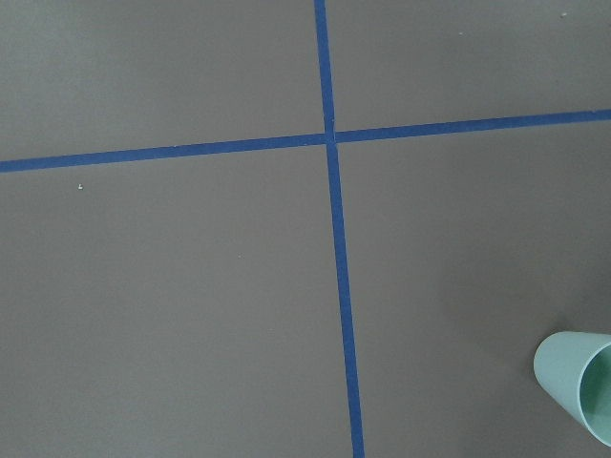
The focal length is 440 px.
Check whether the distance from the camera to the spot at (115, 286) exceeds 83 cm.
no

What depth does the camera see the spot at (317, 357) at (centimetres)?
Estimated at 39.0 cm.

From where this photo was taken, how far away is the spot at (284, 114) (centimetres)?
Its depth is about 39.6 cm.

What depth would a depth sensor at the camera report for the spot at (333, 131) (centimetres)?
It's about 39.5 cm away.

